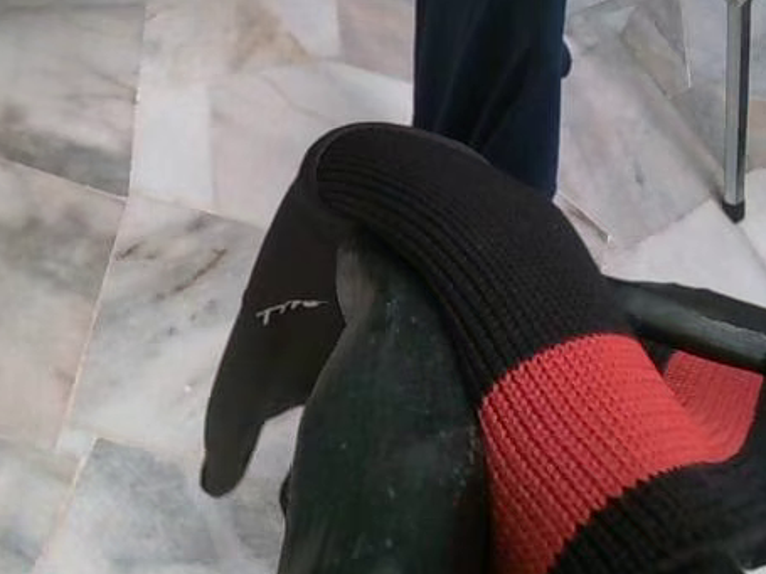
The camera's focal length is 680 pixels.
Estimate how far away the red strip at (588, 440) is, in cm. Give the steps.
Physical size ≈ 1.6 cm
Edges: (528, 360), (625, 489)
Apparent size = √((625 − 528)² + (489 − 360)²) = 161 px
Depth = focal length × physical size ÷ apparent size = 680 × 1.6 ÷ 161 = 6.8 cm
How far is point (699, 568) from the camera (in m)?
0.06
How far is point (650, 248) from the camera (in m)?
1.00
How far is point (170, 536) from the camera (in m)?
0.78
